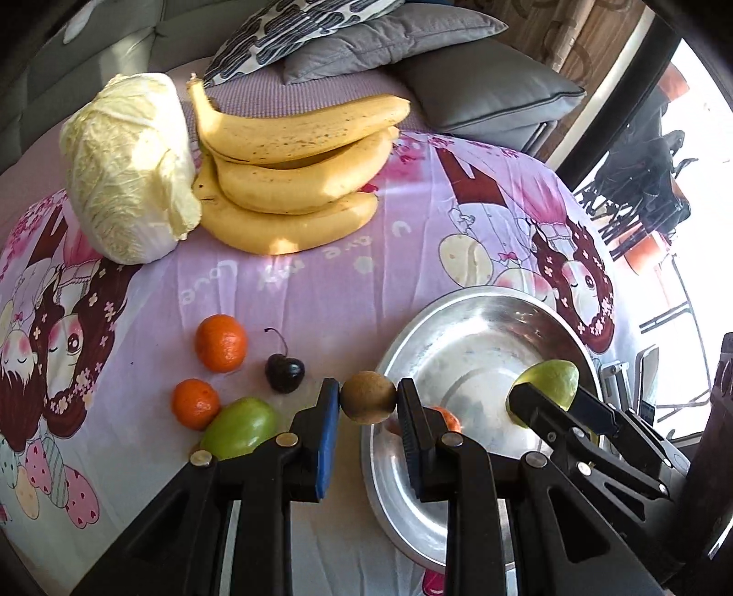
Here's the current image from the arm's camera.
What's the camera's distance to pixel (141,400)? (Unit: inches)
6.3 inches
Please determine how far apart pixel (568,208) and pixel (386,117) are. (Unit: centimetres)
33.6 centimetres
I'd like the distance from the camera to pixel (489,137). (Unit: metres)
0.383 metres
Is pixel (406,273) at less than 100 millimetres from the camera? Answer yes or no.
no
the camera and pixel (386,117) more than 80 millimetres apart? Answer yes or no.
yes
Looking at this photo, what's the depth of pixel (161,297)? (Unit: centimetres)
19.2 centimetres
